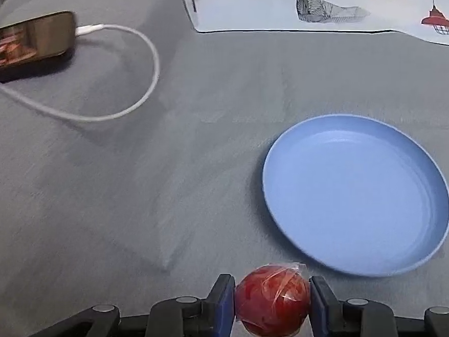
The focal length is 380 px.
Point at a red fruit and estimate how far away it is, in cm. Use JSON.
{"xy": [272, 299], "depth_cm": 13.0}
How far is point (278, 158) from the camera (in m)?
0.391
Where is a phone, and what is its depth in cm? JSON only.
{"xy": [30, 47], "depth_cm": 24.1}
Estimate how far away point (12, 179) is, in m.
0.203
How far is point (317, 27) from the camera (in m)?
0.573
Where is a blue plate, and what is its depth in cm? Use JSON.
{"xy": [357, 195], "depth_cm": 38.7}
